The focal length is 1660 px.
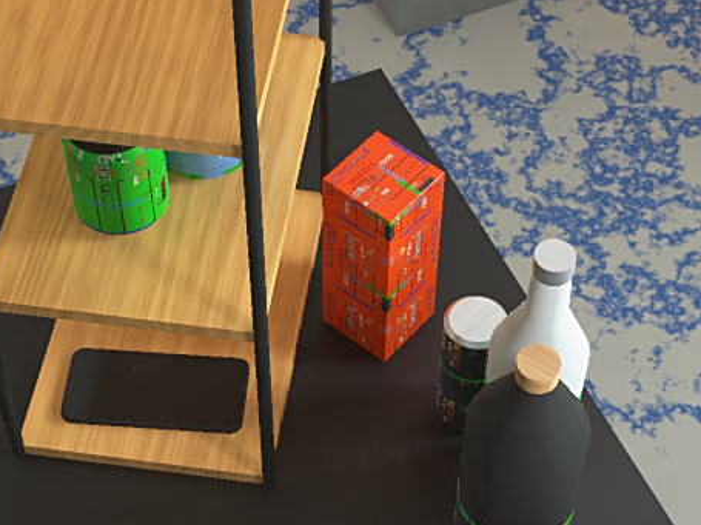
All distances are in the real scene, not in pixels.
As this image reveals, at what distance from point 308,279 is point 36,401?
27.0 cm

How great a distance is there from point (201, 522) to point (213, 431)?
0.081m

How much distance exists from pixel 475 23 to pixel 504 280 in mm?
1333

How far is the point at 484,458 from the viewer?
3.771ft

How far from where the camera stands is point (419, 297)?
57.76 inches

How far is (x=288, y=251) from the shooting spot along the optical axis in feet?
5.063

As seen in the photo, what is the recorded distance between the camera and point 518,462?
113.7 cm

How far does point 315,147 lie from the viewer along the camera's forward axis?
1641 millimetres

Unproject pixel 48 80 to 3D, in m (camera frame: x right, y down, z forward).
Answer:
(-0.201, -0.121, 1.103)

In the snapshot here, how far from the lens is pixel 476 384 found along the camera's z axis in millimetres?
1374

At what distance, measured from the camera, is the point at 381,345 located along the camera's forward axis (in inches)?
57.74

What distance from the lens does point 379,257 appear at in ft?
4.505

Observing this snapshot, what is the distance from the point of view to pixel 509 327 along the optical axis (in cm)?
124.3

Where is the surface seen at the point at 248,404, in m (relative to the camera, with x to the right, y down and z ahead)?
(-0.088, 0.123, 1.439)

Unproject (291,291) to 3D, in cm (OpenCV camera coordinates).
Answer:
(-5.3, 2.7, 151.4)
